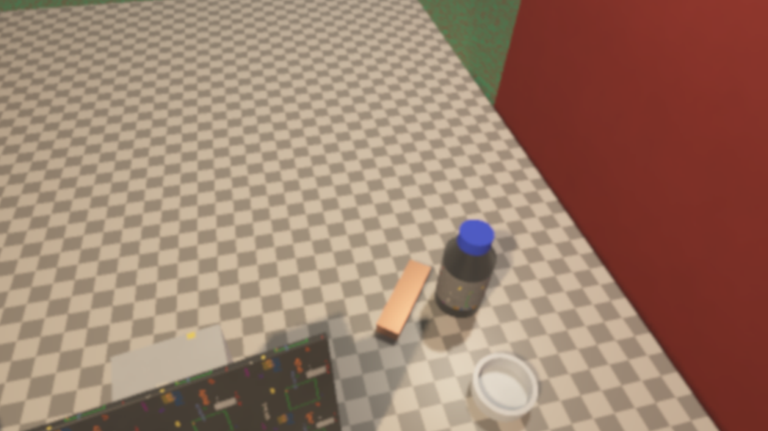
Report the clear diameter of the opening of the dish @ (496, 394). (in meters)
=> About 0.05 m.
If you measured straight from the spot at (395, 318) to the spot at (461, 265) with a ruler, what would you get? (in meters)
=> About 0.08 m.
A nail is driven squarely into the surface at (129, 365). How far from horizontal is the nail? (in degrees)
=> About 90°.
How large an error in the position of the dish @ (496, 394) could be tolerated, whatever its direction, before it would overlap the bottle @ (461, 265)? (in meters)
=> About 0.05 m.
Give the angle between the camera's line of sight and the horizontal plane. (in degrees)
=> About 48°.
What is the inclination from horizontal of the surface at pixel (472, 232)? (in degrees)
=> About 1°.
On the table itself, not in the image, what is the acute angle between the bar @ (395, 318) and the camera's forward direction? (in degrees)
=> About 21°.
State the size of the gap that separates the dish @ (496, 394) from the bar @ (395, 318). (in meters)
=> About 0.07 m.
